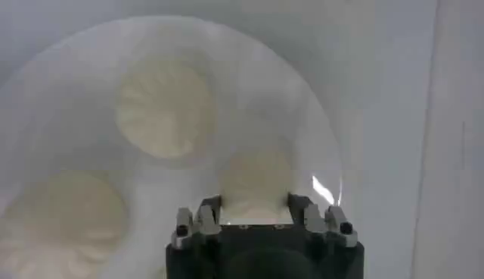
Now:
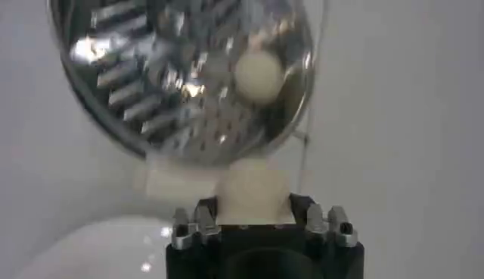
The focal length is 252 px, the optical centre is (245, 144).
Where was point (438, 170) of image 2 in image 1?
out of view
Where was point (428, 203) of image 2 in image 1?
out of view
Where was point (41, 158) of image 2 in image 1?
out of view
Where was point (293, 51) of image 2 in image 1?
out of view
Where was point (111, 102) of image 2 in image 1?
out of view
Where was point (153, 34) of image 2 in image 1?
out of view
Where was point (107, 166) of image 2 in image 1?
out of view
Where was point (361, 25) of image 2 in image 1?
out of view
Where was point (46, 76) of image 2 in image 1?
out of view
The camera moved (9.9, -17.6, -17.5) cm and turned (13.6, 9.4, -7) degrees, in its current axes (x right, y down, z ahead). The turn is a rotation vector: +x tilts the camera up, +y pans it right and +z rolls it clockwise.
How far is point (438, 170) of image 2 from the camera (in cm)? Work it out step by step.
Match in image 1: out of view, so can't triangulate
Depth ≈ 70.4 cm
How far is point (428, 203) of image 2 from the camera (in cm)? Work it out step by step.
Match in image 1: out of view, so can't triangulate
Depth ≈ 69.7 cm
